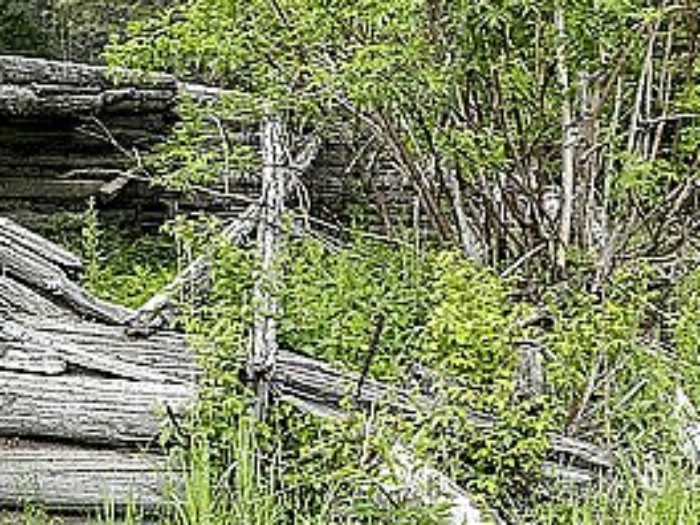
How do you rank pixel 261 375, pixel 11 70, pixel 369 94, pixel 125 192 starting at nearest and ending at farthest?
pixel 261 375 < pixel 369 94 < pixel 11 70 < pixel 125 192

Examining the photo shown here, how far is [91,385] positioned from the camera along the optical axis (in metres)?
4.70

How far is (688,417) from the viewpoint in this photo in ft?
16.6

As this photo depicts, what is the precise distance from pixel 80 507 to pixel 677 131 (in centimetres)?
360

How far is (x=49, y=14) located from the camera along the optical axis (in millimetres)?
31903

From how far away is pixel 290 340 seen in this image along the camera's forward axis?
5651mm

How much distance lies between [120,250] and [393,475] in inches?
187

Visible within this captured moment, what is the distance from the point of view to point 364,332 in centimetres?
559

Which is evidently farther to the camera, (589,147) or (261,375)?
(589,147)

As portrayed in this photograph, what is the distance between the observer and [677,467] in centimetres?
469

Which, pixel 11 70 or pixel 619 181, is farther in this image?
pixel 11 70

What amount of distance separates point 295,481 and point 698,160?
9.22 ft

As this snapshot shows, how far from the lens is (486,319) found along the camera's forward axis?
4644mm

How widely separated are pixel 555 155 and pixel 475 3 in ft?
3.81

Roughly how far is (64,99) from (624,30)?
3.30 metres

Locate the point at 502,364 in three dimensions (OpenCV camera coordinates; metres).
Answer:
(0.52, 0.35, 4.77)

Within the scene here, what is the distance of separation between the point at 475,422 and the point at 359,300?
5.32 ft

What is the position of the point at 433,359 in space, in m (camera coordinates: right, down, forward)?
(0.29, 0.33, 4.79)

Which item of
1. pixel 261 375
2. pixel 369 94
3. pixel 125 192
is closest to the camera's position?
pixel 261 375

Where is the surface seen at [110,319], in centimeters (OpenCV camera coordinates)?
(-85, 20, 485)

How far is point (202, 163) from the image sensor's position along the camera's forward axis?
6.37 metres

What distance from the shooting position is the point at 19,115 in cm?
775

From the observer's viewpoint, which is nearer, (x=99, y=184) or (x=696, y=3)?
(x=696, y=3)
